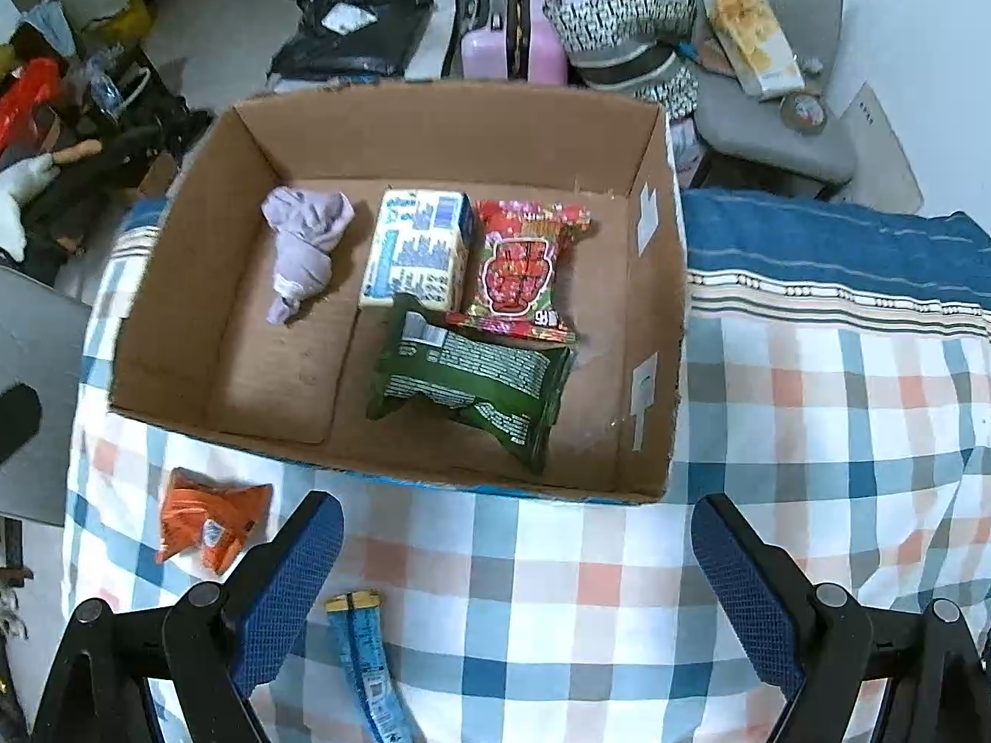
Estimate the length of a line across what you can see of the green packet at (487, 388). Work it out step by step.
Physical size ≈ 11.5 cm
Edge pixels: (379, 353), (558, 412)
Size in pixels = √((558 − 379)² + (412 − 353)²) = 188 px
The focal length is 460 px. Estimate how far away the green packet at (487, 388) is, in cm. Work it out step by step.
Distance = focal length × physical size / size in pixels = 460 × 11.5 / 188 = 28.1 cm
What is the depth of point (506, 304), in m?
0.291
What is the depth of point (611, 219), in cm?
33.9
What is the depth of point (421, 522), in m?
0.281
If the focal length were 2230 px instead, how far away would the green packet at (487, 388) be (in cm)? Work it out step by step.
Distance = focal length × physical size / size in pixels = 2230 × 11.5 / 188 = 136.4 cm
